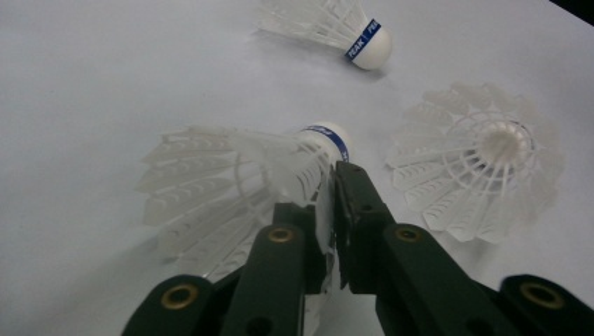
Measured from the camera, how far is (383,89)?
18.8 cm

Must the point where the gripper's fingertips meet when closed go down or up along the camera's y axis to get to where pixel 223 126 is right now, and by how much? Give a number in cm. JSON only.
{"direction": "up", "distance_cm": 2.7}

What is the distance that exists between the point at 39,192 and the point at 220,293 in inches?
3.61

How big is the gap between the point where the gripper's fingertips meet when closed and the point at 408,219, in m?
0.051

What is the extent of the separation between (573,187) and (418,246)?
0.178m

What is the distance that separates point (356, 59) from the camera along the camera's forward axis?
0.182m

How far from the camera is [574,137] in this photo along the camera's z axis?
207 millimetres

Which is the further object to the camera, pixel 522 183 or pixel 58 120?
pixel 522 183

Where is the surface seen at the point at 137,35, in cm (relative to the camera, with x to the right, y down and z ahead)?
(-8.6, -7.2, 16.4)

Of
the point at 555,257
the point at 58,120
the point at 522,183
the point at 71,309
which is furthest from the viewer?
the point at 522,183

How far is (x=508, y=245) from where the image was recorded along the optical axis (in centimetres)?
14.4

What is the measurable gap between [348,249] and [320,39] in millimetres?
142

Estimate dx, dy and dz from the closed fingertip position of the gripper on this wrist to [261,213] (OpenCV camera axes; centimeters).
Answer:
(-2.1, 0.7, -1.4)

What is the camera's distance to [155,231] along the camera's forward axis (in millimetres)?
99

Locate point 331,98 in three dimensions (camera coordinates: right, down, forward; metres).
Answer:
(0.019, -0.039, 0.172)

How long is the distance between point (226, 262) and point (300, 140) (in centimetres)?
5.2

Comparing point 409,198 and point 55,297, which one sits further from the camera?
point 409,198

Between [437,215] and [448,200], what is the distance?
0.012m

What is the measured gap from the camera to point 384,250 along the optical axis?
0.227 feet

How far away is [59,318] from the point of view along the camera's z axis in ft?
0.293

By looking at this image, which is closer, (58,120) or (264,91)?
(58,120)

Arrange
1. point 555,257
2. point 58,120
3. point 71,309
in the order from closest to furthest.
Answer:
1. point 71,309
2. point 58,120
3. point 555,257

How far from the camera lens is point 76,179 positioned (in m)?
0.113

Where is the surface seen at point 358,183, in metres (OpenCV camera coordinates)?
(0.018, 0.005, 0.092)

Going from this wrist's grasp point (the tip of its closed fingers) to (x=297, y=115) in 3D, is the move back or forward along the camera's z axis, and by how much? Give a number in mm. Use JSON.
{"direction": "forward", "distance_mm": 45}

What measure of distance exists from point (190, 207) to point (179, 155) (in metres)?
0.021

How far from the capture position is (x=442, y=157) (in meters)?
0.166
